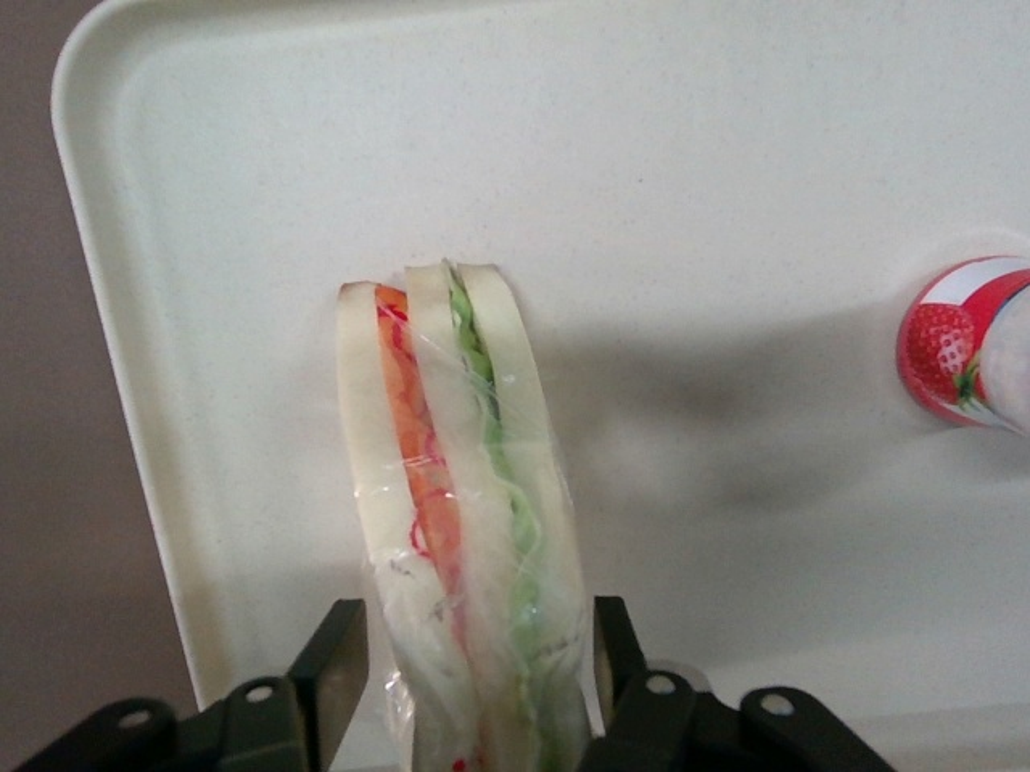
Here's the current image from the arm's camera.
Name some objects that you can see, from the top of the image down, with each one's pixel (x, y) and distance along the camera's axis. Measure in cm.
white plastic tray: [715, 224], 17.9 cm
red strawberry yogurt cup: [963, 348], 16.1 cm
wrapped sandwich: [464, 505], 13.2 cm

